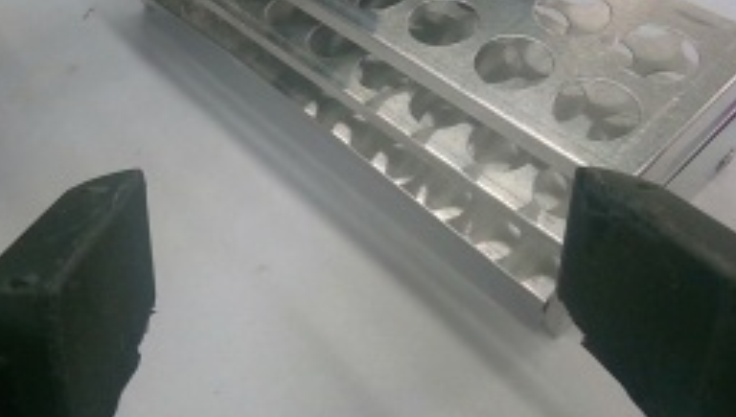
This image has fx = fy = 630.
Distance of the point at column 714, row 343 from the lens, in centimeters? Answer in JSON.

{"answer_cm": 7.7}

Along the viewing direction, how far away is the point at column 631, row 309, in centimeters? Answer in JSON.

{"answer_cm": 9.2}

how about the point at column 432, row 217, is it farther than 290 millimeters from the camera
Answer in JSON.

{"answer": false}

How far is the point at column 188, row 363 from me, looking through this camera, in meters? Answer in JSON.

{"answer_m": 0.190}

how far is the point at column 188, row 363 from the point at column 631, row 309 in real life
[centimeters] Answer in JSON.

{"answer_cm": 14.0}

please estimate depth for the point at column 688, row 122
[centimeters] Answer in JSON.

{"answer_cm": 13.9}

